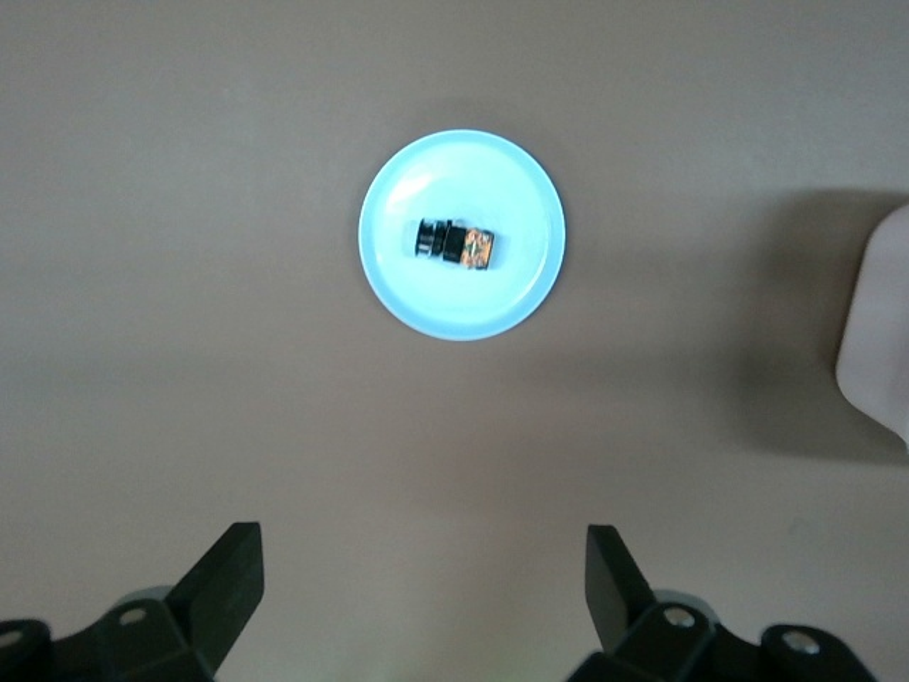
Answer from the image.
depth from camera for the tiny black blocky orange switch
Approx. 48.4 cm
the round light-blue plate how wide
Approx. 18.6 cm
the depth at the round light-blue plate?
Approx. 52.0 cm
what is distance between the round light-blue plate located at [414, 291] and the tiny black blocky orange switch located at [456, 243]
Approx. 6.7 cm
